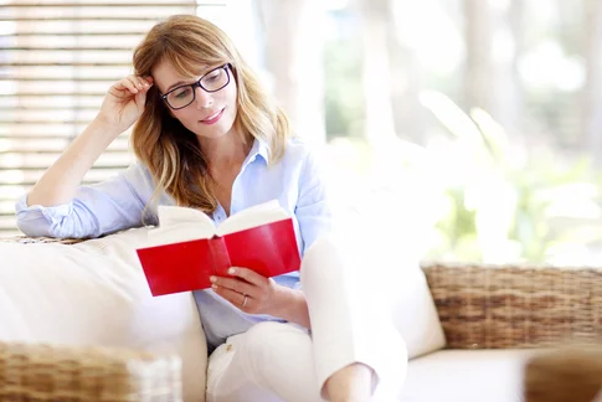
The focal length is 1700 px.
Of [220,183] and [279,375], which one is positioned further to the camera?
[220,183]

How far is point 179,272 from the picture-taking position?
11.8ft

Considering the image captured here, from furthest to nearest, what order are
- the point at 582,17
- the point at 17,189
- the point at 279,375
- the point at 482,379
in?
the point at 582,17 > the point at 17,189 > the point at 482,379 > the point at 279,375

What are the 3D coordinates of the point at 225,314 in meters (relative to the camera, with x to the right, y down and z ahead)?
(-0.19, 0.28, 4.16)

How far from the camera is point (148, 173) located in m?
4.44

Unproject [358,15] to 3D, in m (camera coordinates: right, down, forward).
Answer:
(0.60, -1.96, 17.96)

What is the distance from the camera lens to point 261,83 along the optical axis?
4.48 m

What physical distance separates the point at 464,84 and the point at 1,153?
37.9 ft

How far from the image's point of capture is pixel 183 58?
13.8ft

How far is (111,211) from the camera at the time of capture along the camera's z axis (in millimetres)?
4313

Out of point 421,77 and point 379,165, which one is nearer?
point 379,165

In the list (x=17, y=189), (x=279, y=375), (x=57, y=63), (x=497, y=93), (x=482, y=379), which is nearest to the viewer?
(x=279, y=375)

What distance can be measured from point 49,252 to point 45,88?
16.5 feet

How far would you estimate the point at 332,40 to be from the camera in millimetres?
18322

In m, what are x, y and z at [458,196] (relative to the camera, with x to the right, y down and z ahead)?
(0.81, -0.02, 8.70)

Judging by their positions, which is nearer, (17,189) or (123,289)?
(123,289)

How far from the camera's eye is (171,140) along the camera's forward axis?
450 cm

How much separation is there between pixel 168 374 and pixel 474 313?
8.31 feet

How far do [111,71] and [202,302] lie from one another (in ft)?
13.8

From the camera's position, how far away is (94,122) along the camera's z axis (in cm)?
438

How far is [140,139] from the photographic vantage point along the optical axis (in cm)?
453

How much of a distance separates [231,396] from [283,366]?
0.25 m

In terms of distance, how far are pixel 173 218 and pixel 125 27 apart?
15.8 ft
